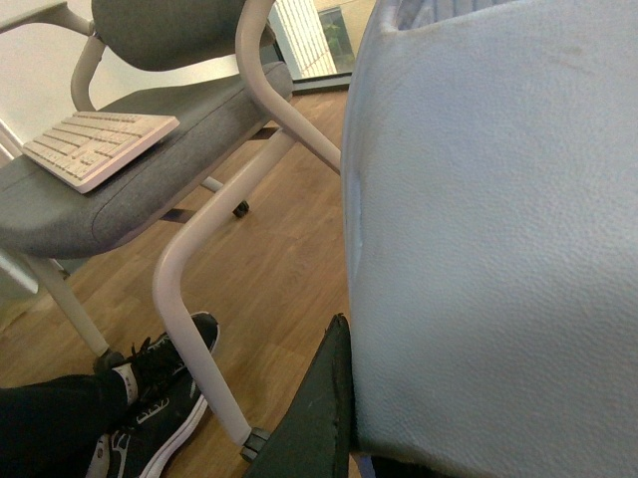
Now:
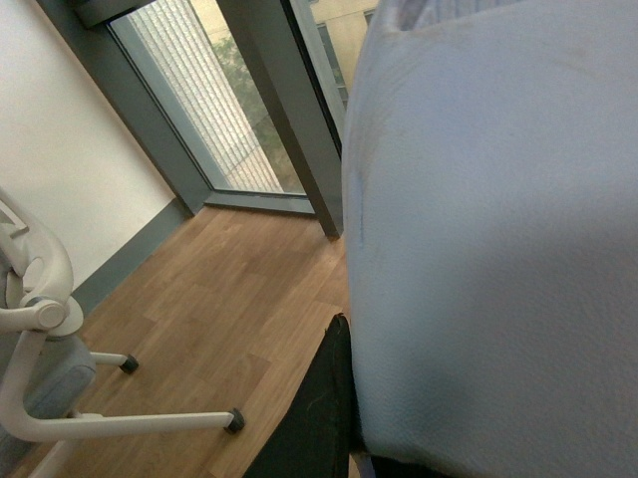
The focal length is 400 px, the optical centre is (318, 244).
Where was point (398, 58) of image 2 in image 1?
on the gripper
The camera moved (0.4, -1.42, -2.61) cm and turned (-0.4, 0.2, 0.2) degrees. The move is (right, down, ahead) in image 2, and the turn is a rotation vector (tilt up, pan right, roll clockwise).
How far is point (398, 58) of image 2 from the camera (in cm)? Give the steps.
Same point in image 1: it moves with the camera, so can't triangulate
Depth ≈ 8.0 cm
